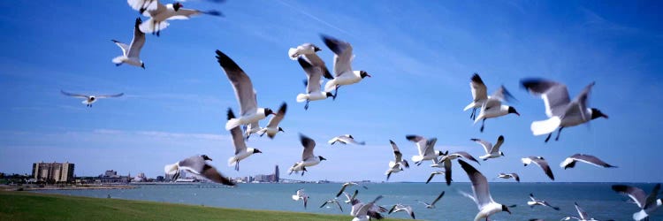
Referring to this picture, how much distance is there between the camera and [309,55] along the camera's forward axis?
11.8m

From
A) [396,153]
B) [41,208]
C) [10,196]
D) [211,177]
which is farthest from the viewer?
[10,196]

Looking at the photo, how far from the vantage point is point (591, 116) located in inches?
279

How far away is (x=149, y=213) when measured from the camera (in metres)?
20.5

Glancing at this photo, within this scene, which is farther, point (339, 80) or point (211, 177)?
point (339, 80)

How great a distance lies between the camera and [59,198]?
23469 millimetres

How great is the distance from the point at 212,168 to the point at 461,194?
431cm

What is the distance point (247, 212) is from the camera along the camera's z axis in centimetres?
2494

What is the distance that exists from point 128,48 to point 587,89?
8585 mm

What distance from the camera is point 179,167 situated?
6.59 m

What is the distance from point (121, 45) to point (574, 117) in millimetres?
9055

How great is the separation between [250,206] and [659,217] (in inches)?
1757

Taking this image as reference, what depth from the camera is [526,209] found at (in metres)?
55.0

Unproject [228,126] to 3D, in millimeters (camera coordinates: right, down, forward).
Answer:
(-1822, 289, 8227)

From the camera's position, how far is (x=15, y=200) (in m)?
20.2

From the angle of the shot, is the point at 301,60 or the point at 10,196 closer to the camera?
the point at 301,60

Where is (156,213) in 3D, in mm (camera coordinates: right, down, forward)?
(-7767, 4581, 20688)

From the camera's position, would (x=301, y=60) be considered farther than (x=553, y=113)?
Yes

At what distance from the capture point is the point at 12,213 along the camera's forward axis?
15.9m

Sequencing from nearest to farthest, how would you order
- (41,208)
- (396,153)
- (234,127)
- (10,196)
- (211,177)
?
(211,177), (234,127), (396,153), (41,208), (10,196)

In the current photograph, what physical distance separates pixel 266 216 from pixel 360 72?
14.2 m

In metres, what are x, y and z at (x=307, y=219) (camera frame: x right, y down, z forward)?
(-1.15, 5.18, 22.08)

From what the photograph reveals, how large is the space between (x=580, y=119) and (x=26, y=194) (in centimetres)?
2641
